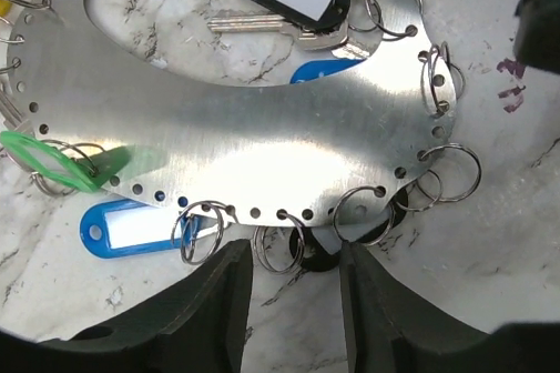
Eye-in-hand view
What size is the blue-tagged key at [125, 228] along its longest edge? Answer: ~0.039 m
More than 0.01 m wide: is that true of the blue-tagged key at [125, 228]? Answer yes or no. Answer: yes
